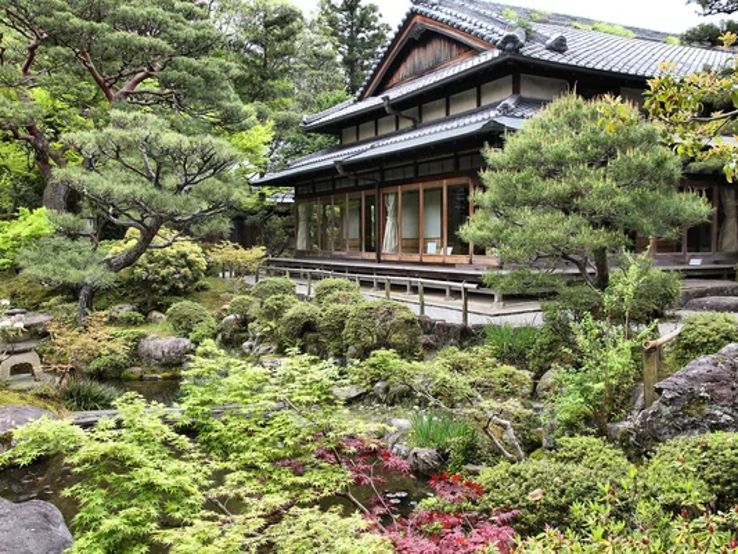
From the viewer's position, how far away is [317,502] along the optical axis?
5.16m

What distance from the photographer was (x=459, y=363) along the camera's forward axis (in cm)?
670

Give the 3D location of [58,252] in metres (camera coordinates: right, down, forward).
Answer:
(-6.73, -0.53, 12.36)

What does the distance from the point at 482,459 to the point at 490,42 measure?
11.2 m

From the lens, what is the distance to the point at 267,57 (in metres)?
23.7

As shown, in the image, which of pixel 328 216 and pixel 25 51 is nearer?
pixel 25 51

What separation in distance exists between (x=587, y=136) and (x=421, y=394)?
3.89 meters

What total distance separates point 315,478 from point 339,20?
120 ft

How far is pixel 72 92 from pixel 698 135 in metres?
14.9

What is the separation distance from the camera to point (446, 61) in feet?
53.2

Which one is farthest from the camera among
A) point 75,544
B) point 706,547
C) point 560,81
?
point 560,81

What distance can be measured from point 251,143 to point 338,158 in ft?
12.9

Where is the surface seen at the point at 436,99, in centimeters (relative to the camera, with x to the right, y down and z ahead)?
(187, -489, 1561)

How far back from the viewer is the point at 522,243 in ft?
24.3

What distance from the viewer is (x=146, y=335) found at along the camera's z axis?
1114 centimetres

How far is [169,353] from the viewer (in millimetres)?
10585

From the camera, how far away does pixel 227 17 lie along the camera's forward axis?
942 inches

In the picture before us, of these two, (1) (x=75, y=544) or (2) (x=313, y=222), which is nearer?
(1) (x=75, y=544)

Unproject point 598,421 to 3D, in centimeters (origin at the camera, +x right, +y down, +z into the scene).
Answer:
(224, 141, 553)

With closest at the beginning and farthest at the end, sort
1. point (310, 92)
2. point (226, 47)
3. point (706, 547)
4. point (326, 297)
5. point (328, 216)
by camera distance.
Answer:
point (706, 547)
point (326, 297)
point (328, 216)
point (226, 47)
point (310, 92)

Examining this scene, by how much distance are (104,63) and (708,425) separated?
52.1ft

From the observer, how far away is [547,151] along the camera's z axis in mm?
7349

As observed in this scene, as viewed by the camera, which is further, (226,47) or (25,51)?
(226,47)
